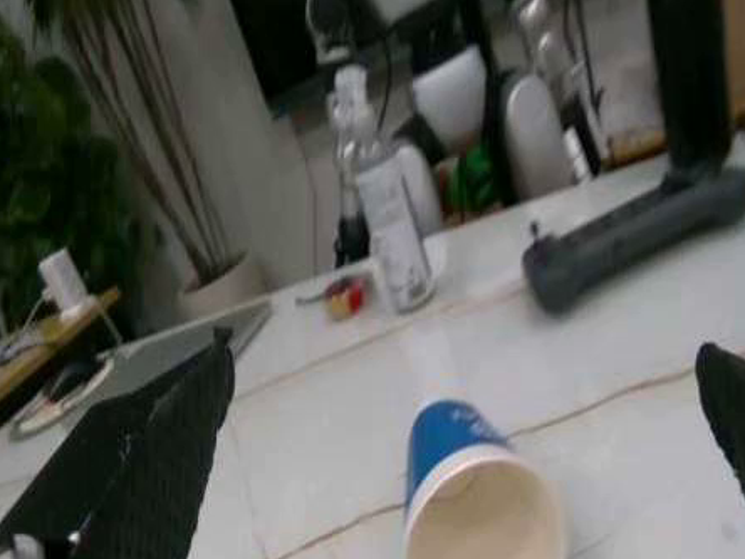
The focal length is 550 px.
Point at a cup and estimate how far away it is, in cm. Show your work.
Pixel: (477, 521)
Opposite edges: (405, 526), (564, 526)
Span in the image = 564 - 405 = 159 px
Physical span ~ 8.7 cm
Depth = focal length * physical span / span in the image = 550 * 8.7 / 159 = 30.1 cm
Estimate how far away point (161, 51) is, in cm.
260.4
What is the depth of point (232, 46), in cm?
250.0
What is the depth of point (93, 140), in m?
2.639
